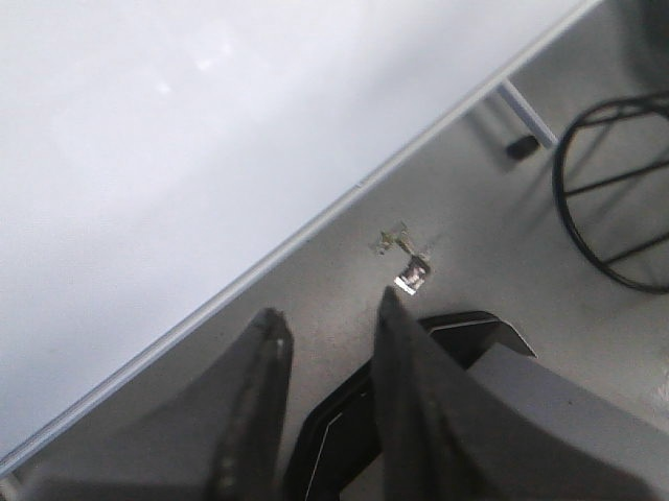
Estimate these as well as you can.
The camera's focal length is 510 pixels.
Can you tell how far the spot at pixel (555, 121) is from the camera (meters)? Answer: Approximately 1.271 m.
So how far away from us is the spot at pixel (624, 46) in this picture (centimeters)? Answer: Somewhere near 135.7 cm.
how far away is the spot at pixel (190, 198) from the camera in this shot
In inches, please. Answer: 12.4 in.
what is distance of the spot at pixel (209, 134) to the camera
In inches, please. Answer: Around 11.6 in.
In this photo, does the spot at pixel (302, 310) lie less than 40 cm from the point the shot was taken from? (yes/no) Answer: No
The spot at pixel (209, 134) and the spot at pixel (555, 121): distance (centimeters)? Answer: It's about 117.2 cm.
